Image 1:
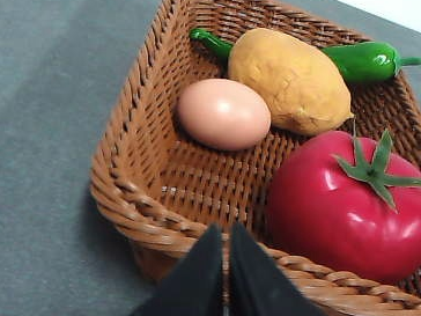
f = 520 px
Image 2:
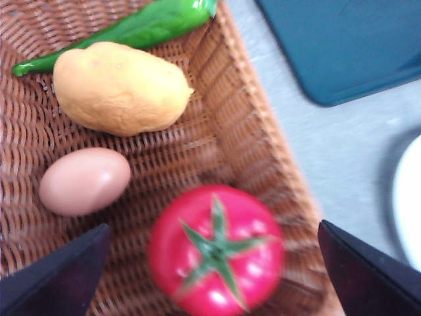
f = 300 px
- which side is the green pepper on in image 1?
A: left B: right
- B
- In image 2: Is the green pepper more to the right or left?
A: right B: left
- B
